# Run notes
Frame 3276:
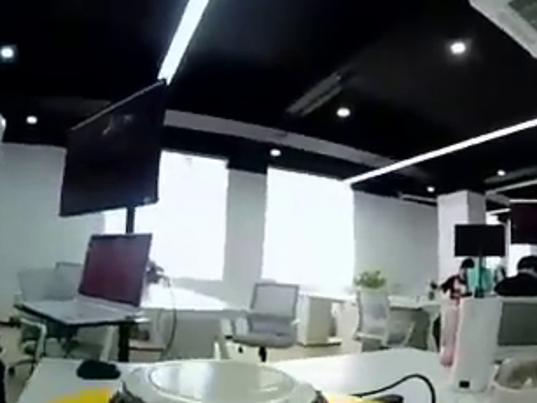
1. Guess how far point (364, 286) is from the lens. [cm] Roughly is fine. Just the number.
396
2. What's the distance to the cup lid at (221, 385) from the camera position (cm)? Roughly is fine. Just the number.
9
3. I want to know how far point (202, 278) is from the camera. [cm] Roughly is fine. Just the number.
464
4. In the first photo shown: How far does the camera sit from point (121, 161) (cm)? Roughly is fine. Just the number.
103
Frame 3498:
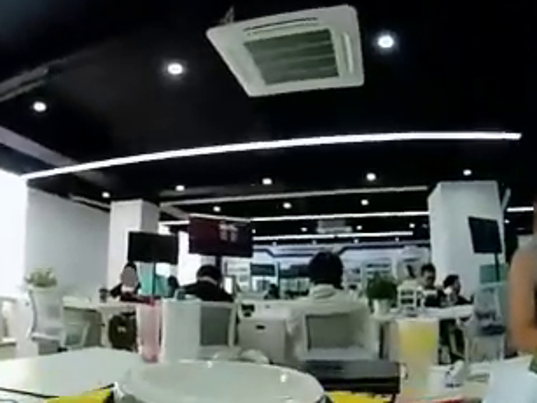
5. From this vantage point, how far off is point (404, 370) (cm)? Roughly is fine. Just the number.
66
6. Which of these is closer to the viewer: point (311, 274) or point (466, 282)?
point (311, 274)
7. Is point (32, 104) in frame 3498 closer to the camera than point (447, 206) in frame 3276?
yes
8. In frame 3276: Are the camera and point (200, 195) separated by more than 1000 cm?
no
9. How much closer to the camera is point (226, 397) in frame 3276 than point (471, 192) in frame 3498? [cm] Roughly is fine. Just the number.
524
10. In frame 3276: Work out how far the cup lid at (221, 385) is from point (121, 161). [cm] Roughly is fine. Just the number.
104
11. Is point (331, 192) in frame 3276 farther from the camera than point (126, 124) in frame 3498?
yes
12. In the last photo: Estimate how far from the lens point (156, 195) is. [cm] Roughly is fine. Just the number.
620
